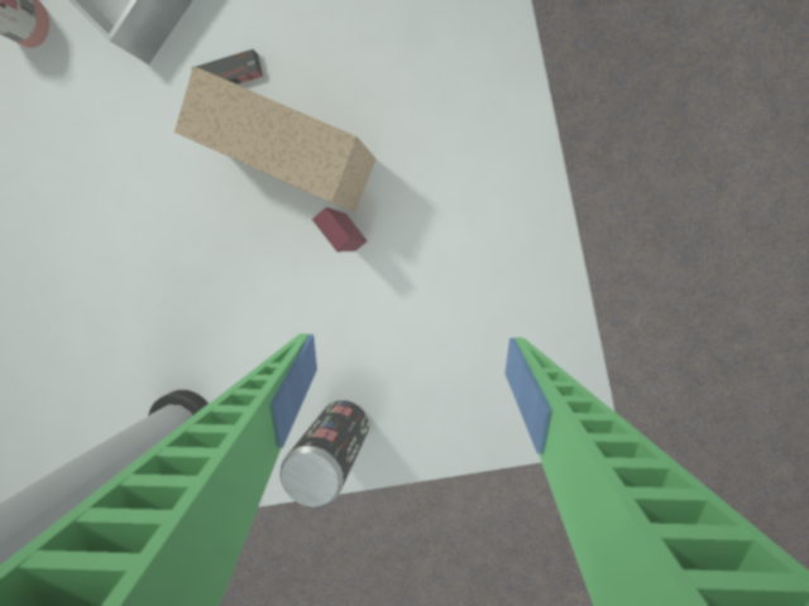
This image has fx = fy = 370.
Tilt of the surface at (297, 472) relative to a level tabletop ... 0°
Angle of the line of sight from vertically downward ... 11°
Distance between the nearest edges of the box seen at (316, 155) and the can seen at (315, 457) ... 23.7 cm
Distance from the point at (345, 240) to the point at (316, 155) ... 8.4 cm
